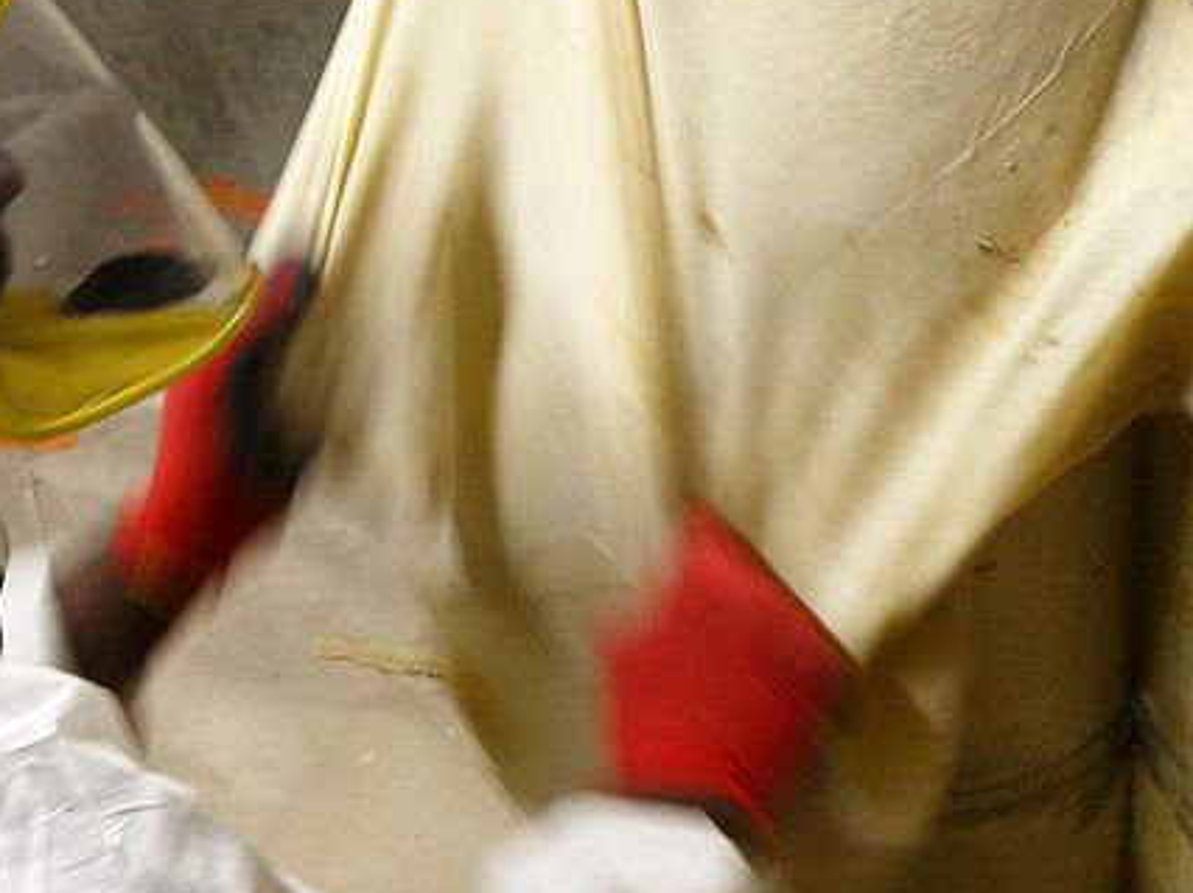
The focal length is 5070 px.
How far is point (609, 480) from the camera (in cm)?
233.6
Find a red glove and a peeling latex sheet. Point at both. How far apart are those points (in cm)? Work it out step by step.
Red glove: at (718, 684), depth ≈ 201.4 cm
Peeling latex sheet: at (908, 359), depth ≈ 223.6 cm
Offset in the image plane ≈ 14.0 cm
Depth offset = 223.6 - 201.4 = 22.2 cm
Straight-line distance = sqrt(offset in the image plane^2 + depth offset^2) = sqrt(14.0^2 + 22.2^2) = 26.2 cm
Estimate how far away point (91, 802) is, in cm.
176.2
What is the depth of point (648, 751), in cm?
201.6
